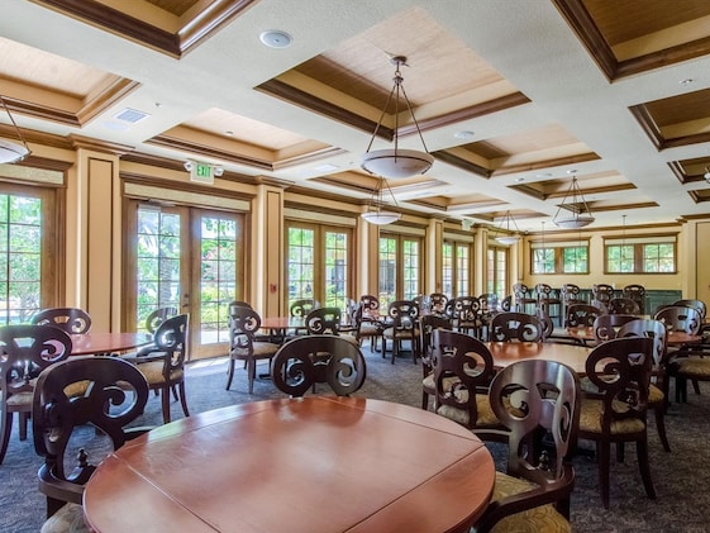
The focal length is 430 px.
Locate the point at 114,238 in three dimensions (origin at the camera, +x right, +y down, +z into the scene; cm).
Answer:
(-263, -31, 490)

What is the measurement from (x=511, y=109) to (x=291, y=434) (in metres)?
3.12

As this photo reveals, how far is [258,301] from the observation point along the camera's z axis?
252 inches

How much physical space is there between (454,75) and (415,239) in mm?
6168

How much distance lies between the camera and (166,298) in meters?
5.72

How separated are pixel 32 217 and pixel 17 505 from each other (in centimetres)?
324

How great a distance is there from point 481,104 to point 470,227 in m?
7.49

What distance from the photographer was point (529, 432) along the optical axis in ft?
5.45

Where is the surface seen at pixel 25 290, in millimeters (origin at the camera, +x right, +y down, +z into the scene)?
(-3368, 248, 4615)

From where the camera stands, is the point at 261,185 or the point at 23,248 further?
the point at 261,185

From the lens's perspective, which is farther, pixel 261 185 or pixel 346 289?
pixel 346 289

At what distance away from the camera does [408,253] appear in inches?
370

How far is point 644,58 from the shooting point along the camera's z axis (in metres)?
2.78

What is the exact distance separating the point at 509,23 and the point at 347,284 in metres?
6.08

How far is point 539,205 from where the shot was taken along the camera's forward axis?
8.04 meters

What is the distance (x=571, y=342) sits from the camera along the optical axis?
188 inches

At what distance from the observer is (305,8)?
87.5 inches

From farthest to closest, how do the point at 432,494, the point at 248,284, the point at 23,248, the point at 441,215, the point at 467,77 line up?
the point at 441,215
the point at 248,284
the point at 23,248
the point at 467,77
the point at 432,494

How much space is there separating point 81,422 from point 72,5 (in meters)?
2.16

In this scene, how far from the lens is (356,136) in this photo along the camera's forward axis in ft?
14.0

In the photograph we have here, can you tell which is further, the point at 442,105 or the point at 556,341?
the point at 556,341

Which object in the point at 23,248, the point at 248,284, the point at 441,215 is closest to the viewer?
the point at 23,248

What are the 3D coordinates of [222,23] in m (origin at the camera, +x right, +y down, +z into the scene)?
(-0.74, -1.36, 2.46)
